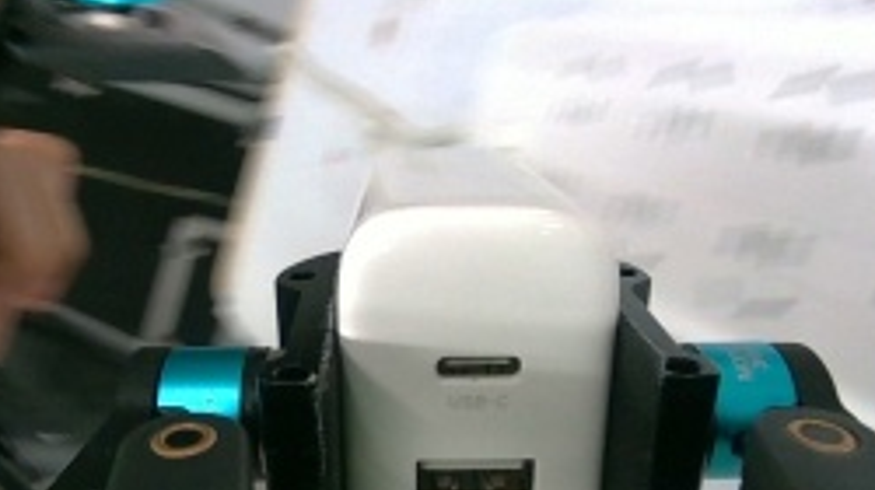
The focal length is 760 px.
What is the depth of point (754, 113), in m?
0.189
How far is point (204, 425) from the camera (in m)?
0.076
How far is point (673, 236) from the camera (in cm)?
20.4
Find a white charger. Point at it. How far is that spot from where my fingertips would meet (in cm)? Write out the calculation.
Where the fingertips would meet: pixel (440, 362), depth ≈ 11.2 cm
White charger: pixel (477, 407), depth ≈ 9.2 cm
Forward = object depth - fingertip depth = 9.2 - 11.2 = -2.0 cm
Right of the fingertips ≈ 0.3 cm
Down from the fingertips ≈ 0.4 cm
Distance = √(forward² + right² + down²) = √((-2.0)² + 0.3² + 0.4²) = 2.1 cm
